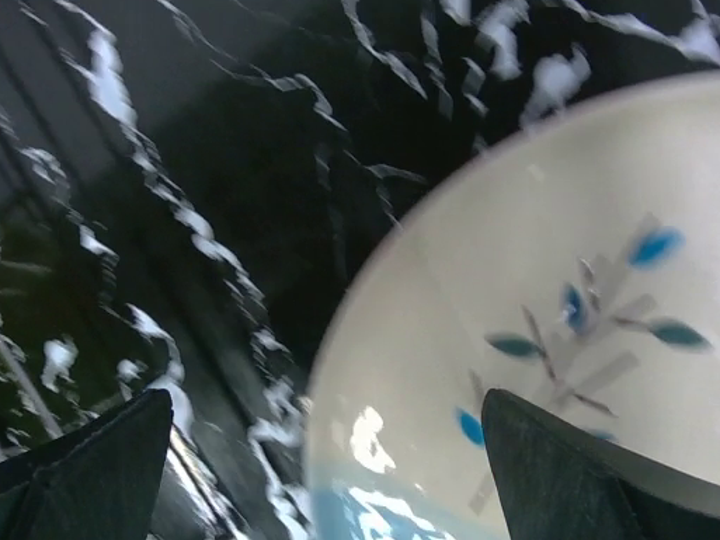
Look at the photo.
Query: How far to the side of the end effector does the cream plate at 587,274 lie?
Result: 6.7 cm right
Query: How far is the cream plate at 587,274 beyond where the jaws currently end, along the gripper axis?
Result: 2.0 cm
